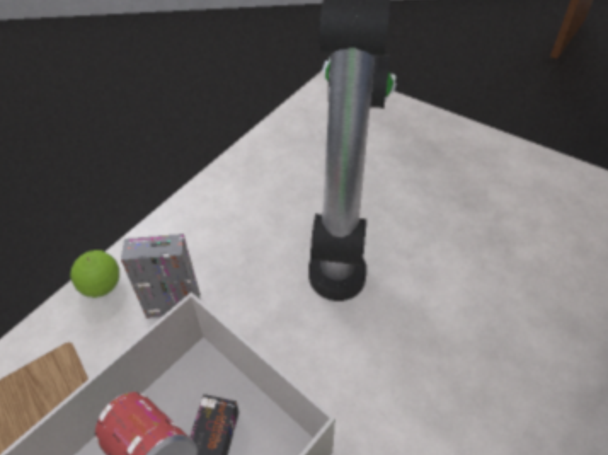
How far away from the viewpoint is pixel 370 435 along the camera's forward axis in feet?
2.46

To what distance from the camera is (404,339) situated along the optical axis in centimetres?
84.0

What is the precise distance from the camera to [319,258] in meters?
0.82

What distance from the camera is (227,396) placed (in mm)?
781

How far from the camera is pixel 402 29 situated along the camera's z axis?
2746 mm

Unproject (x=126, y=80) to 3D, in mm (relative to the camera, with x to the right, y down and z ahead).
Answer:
(-865, -717, 2502)

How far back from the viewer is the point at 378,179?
3.478ft

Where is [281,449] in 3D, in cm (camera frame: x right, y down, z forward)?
(-3.1, 29.4, 73.6)

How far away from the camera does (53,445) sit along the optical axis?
0.68m

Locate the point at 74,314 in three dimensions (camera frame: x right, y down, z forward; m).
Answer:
(-0.380, 0.142, 0.872)

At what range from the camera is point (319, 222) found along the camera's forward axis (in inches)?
31.77

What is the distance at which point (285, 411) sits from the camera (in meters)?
0.76
